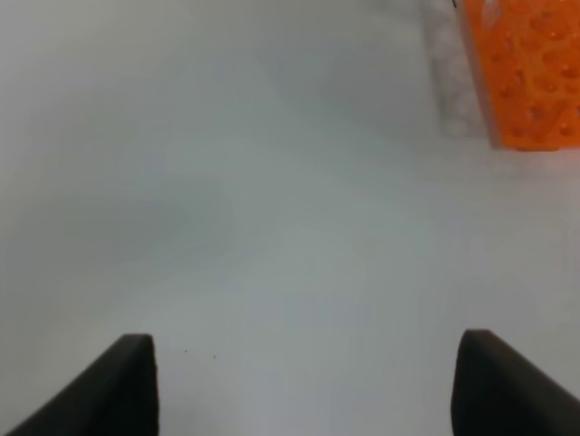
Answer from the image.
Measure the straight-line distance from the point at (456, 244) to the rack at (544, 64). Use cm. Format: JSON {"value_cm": 13.7}
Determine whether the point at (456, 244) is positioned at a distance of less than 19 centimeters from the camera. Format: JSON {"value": false}
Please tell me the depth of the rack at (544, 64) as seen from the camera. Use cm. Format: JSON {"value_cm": 42.9}
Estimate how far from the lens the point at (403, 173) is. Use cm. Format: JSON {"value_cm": 43.9}
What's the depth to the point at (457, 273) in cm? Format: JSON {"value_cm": 39.8}
